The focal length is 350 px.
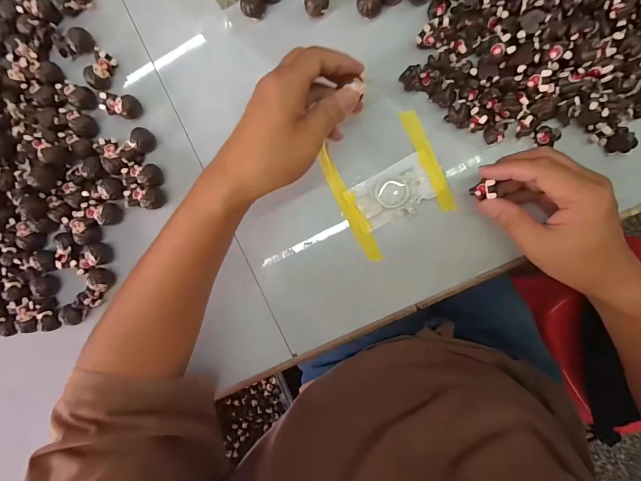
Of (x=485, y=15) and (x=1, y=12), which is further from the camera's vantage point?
(x=1, y=12)

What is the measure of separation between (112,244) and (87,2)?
0.874 ft

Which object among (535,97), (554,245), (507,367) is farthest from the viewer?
(507,367)

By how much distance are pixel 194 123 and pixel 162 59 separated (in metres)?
0.08

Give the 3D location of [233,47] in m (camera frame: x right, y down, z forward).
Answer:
(-0.095, -0.211, 0.382)

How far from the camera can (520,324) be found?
470 millimetres

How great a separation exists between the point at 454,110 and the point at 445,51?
0.194ft

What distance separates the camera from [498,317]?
1.531ft

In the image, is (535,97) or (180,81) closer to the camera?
(535,97)

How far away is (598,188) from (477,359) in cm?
24.8

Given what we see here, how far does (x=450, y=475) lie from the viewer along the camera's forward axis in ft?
0.92

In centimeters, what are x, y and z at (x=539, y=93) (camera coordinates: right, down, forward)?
(19.6, -13.2, 31.3)

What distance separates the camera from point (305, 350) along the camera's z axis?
382 mm

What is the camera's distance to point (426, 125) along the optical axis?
1.159ft

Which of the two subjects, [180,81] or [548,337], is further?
[548,337]

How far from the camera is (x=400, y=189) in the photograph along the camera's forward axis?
1.141 feet

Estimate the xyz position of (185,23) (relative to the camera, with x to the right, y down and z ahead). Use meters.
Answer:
(-0.149, -0.240, 0.386)

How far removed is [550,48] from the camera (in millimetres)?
303

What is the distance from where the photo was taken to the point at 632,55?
1.003 ft

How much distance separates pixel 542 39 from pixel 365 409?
15.61 inches

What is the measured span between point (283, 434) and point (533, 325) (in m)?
0.37

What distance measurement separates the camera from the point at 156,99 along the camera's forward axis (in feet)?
1.28

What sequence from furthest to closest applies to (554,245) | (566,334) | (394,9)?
(566,334) > (394,9) > (554,245)
